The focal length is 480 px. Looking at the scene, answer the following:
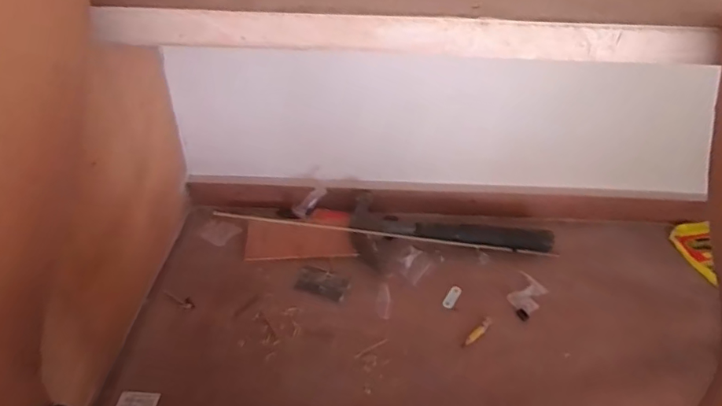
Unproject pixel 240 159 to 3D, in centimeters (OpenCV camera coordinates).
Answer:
(-18.5, -6.7, 73.3)

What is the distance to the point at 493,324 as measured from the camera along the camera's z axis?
1.908ft

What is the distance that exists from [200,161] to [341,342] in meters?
0.366

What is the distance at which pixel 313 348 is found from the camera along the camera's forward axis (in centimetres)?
55.2

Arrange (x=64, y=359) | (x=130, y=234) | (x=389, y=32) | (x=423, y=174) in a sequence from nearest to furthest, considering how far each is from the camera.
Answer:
1. (x=389, y=32)
2. (x=64, y=359)
3. (x=130, y=234)
4. (x=423, y=174)

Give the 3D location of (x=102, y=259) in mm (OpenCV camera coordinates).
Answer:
(-272, 59, 505)

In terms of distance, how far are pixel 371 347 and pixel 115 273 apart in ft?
0.975

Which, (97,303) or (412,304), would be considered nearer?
(97,303)

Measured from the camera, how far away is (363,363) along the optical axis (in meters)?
0.536

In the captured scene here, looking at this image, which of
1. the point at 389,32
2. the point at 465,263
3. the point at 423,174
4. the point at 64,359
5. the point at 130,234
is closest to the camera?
the point at 389,32

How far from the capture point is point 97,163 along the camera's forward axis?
0.480m

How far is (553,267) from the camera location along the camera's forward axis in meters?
0.650

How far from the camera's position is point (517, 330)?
0.578m

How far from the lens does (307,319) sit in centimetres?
58.6

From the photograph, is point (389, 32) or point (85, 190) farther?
point (85, 190)

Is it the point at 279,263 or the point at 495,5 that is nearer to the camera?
the point at 495,5

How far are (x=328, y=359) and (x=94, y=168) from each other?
1.038 feet

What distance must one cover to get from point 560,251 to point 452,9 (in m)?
0.536

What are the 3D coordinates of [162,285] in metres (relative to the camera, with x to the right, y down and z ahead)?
(-0.259, 0.107, 0.626)

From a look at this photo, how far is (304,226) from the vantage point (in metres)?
0.689

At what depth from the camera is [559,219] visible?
72.5cm

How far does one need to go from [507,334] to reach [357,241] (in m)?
0.230

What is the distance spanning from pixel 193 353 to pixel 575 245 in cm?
52.5
